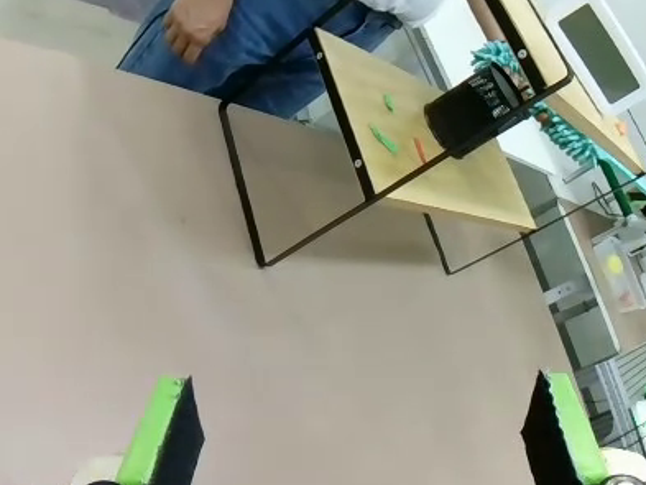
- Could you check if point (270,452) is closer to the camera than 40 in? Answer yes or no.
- yes
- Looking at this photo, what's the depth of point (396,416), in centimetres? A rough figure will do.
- It's about 68 cm away.
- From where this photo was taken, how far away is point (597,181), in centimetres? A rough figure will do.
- Estimated at 231 cm.
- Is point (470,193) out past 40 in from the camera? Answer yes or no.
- no
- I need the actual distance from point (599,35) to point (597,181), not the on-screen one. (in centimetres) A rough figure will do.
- That's roughly 196 cm.
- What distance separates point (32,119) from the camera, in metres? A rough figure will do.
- Approximately 0.48 m.
